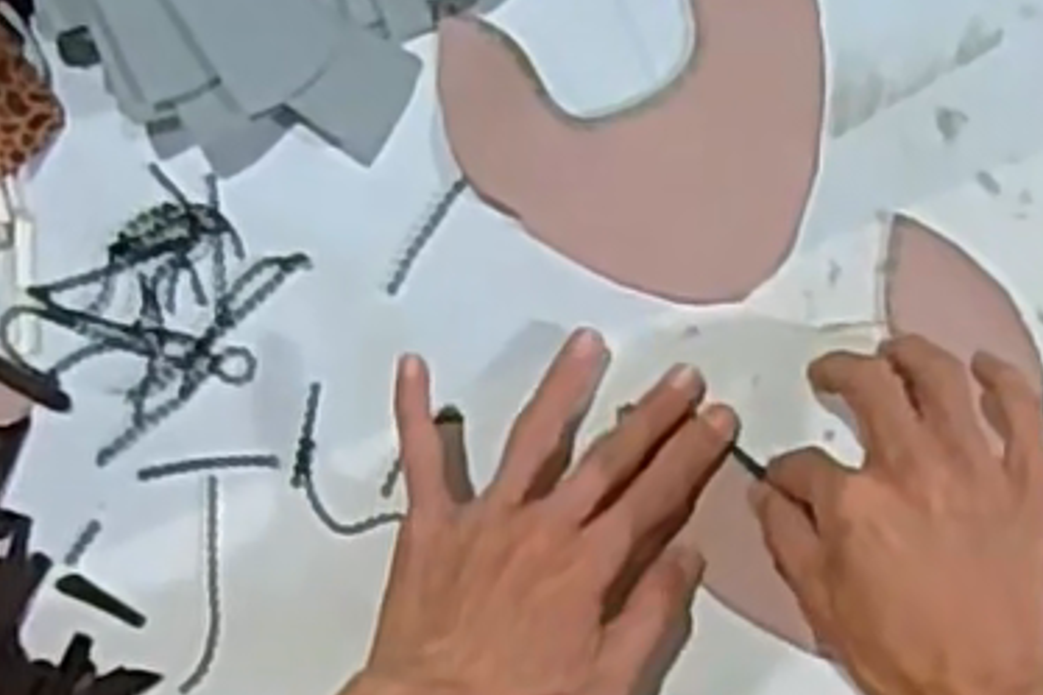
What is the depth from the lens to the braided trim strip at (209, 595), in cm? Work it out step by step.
Edge pixels: (216, 474), (189, 694)
True span parallel to the image plane ≈ 9.3 cm
Span in the image = √((216 - 189)² + (694 - 474)²) = 222 px
Focal length ≈ 1600 px
Depth = focal length · true span / span in the image = 1600 · 9.3 / 222 = 67.0 cm
